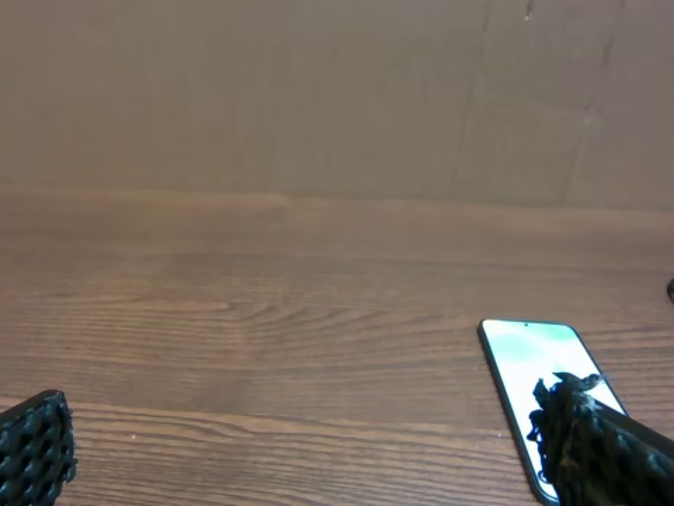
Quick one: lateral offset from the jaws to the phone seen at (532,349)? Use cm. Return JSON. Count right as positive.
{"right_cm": 18.2}

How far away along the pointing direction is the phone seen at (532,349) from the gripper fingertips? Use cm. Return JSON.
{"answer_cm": 21.0}

